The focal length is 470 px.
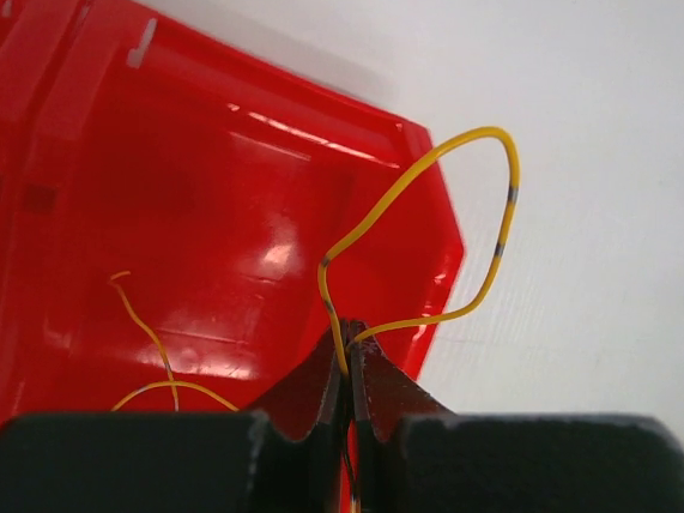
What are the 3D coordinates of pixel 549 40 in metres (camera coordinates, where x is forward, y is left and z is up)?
(0.231, -0.102, 0.106)

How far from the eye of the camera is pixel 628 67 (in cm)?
25.3

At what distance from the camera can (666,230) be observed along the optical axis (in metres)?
0.298

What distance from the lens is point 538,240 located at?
261mm

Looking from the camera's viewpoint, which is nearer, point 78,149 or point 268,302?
point 78,149

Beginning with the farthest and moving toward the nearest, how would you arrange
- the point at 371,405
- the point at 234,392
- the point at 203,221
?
the point at 234,392
the point at 203,221
the point at 371,405

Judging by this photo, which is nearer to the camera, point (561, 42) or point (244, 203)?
point (244, 203)

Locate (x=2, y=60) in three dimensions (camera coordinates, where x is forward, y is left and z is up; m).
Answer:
(0.109, 0.077, 0.044)

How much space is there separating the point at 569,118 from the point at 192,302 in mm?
212

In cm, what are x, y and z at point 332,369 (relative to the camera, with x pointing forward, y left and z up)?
(10.0, 0.2, -2.4)

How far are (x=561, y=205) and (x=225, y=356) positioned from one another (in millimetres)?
196

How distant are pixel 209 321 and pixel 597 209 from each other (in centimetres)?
22.5

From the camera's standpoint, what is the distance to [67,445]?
1.25 inches

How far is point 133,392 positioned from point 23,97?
0.440 ft

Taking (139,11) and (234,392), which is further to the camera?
(234,392)

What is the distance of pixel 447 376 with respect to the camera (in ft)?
0.862

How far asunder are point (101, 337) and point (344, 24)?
0.161 meters

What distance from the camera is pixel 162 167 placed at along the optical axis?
0.179m

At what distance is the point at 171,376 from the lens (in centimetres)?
20.5

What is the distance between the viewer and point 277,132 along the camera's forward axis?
6.42 inches

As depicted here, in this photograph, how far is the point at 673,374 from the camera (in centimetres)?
34.2

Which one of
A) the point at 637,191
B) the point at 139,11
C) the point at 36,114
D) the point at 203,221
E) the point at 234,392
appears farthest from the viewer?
the point at 637,191

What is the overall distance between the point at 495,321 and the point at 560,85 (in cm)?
13.0
